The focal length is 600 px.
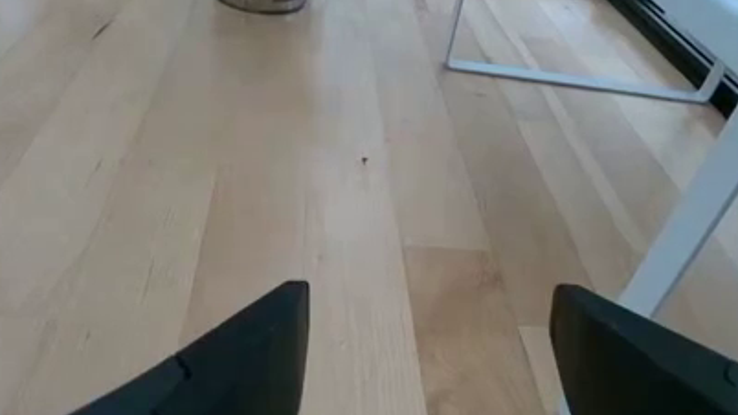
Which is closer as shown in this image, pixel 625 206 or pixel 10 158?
pixel 10 158

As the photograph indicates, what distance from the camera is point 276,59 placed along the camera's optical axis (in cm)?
41.8

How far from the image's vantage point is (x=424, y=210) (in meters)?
0.312

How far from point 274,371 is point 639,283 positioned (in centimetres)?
13.5

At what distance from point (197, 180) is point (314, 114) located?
97mm

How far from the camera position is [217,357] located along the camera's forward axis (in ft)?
0.245

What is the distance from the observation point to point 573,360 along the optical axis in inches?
3.73

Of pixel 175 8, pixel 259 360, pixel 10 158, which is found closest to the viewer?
pixel 259 360

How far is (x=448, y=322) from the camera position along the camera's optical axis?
25.4 centimetres

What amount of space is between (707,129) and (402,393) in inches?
13.86

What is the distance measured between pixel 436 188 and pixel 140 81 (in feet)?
0.632

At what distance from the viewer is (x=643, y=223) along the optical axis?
1.099 feet

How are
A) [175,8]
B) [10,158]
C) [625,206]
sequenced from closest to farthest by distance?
[10,158] → [625,206] → [175,8]

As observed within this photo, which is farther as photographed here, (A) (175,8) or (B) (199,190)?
(A) (175,8)

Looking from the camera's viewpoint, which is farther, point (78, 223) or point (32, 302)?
point (78, 223)

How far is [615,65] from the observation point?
20.27 inches

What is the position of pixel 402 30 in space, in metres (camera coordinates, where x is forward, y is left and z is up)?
(0.497, -0.028, 0.148)

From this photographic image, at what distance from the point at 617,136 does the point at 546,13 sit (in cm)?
22.8

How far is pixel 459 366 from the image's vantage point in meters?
0.238

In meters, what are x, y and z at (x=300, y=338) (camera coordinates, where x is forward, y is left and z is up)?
(0.097, 0.011, -0.021)

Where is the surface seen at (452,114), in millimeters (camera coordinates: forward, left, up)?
(397, -56, 62)

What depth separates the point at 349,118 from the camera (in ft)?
1.221

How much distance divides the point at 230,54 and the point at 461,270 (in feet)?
0.776
